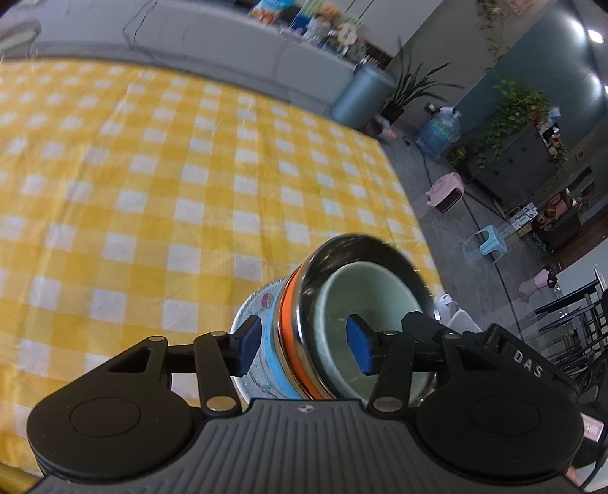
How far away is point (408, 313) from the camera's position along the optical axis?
18.2cm

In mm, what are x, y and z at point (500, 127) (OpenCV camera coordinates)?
(1802, -1167, 1954)

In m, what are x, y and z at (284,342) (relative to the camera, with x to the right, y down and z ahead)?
(-0.011, 0.049, 0.152)

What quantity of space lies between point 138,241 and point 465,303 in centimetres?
144.0

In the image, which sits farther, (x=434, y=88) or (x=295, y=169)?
(x=434, y=88)

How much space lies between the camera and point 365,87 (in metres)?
1.396

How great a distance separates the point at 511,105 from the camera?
1.774 meters

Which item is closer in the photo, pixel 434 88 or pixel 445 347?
pixel 445 347

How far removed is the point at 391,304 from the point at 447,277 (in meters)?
1.281

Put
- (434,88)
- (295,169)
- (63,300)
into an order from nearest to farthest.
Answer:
(63,300), (295,169), (434,88)

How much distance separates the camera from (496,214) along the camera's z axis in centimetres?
258.8

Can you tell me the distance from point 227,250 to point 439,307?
1.046ft

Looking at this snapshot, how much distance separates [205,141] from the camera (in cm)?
34.7

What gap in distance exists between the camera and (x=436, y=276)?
0.452m

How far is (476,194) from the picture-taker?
7.949 feet

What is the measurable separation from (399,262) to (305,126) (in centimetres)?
39.5

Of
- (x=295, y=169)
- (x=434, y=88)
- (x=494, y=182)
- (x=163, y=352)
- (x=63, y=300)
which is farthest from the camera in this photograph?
(x=494, y=182)

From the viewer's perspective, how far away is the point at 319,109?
1566mm

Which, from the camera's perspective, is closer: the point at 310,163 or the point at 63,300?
the point at 63,300

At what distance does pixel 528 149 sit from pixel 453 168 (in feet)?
2.932

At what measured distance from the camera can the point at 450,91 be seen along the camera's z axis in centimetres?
185.5

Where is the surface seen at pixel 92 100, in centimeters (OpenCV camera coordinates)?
(-30.9, -22.3, 28.0)

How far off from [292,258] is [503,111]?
108.64 inches
